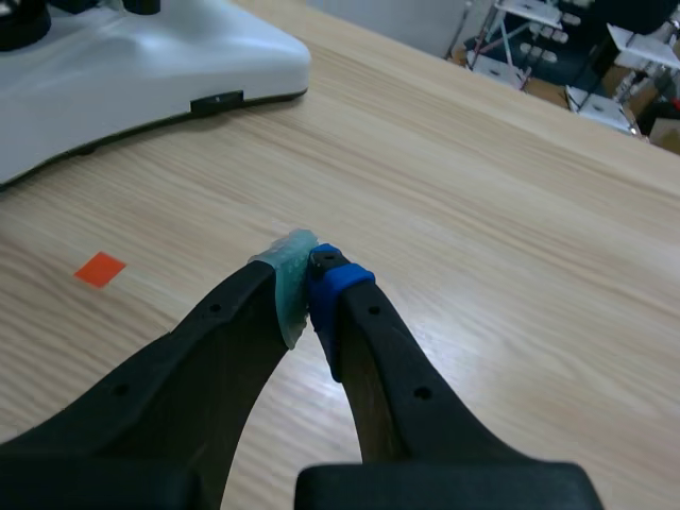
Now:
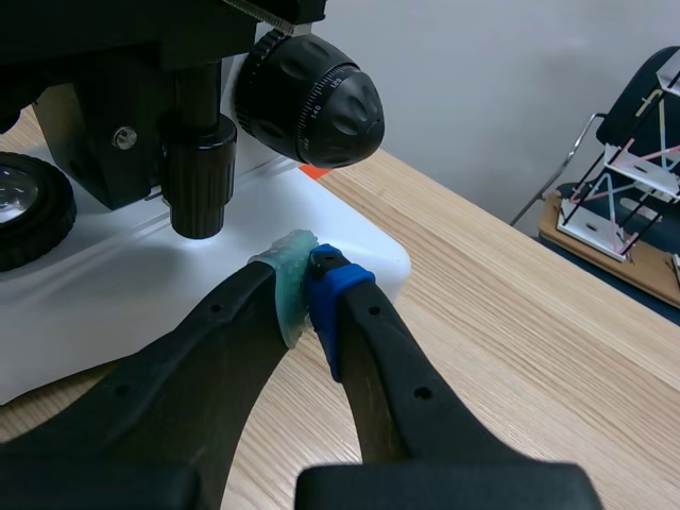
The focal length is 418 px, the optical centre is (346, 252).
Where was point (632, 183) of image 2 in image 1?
[523, 24]
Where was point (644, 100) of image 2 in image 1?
out of view
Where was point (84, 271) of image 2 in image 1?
[72, 52]
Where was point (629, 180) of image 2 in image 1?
[519, 19]
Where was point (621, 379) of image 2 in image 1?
[481, 126]
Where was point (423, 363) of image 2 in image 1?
on the gripper
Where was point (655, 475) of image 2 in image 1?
[499, 171]
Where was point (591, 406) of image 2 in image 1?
[458, 141]
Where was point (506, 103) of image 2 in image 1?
out of view
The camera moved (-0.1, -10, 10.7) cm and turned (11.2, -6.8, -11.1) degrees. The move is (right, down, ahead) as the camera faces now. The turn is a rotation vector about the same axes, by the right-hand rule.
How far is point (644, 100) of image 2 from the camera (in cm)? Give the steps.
Match in image 1: out of view, so can't triangulate
Depth ≈ 82.5 cm
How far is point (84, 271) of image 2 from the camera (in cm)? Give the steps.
Match in image 1: (72, 52)
Lens distortion: small
With the camera's turn undone = (72, 52) rotated by (-11.2, 6.8, 11.1) degrees = (185, 116)
Disparity in y = 116 − 271 = -155 px
Pixels from centre = 116 − 252 = -136 px
Depth = (focal length × move down − pixels from centre × move ahead) ÷ disparity = (418 × (-10) − (-136) × 10.7) ÷ (-155) = (-4180 − (-1455.2)) ÷ (-155) = -2724.8 ÷ (-155) = 17.6 cm
